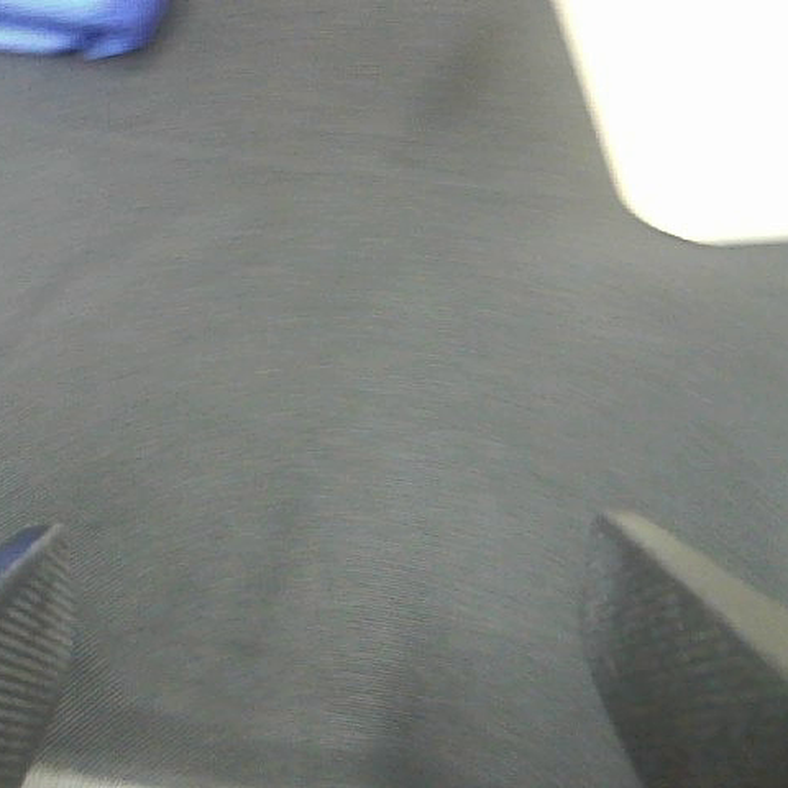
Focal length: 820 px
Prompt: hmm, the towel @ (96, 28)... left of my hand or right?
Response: left

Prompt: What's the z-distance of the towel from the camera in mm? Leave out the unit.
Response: 442

